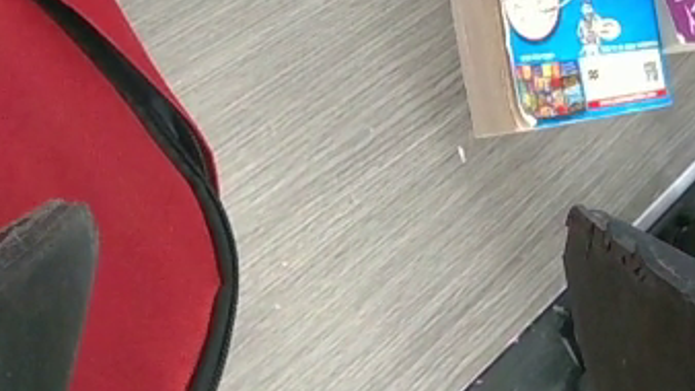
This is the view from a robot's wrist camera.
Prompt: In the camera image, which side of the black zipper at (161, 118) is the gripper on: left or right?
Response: right

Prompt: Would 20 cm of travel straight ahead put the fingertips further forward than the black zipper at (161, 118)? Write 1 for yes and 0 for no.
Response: 1

